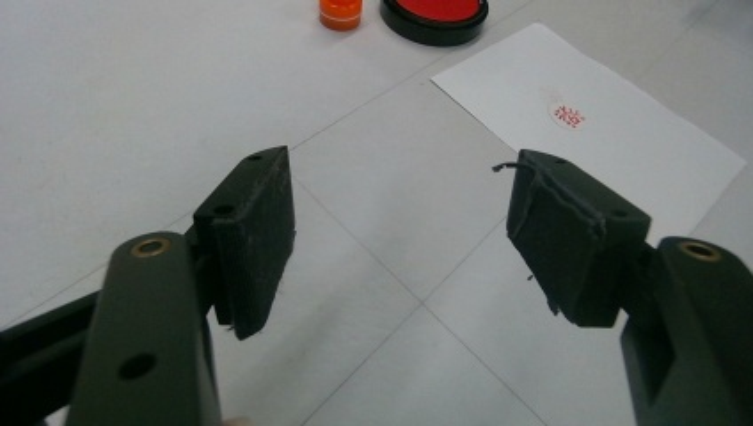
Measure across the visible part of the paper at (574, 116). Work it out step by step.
True size ≈ 14.7 cm
Edge pixels: (480, 53), (709, 208)
Size in pixels = √((709 − 480)² + (208 − 53)²) = 277 px
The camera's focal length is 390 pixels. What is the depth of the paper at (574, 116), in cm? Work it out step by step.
Depth = focal length × true size ÷ size in pixels = 390 × 14.7 ÷ 277 = 20.7 cm
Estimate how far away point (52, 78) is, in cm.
18.5
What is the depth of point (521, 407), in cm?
13.4
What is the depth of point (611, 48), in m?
0.25
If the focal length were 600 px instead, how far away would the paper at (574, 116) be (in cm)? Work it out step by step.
Depth = focal length × true size ÷ size in pixels = 600 × 14.7 ÷ 277 = 31.8 cm
